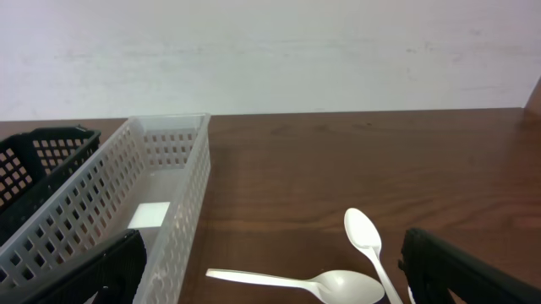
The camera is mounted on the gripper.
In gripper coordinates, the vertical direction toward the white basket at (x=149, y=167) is down.
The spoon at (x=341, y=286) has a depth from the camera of 25.6 cm.
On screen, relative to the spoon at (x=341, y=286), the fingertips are higher.
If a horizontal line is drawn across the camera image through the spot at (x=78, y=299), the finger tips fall above it.
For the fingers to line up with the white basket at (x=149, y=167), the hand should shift 18.9 cm to the left.
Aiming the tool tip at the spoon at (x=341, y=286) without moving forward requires 6.8 cm to the right and 15.1 cm down.
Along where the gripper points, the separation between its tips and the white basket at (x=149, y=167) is 30.7 cm.
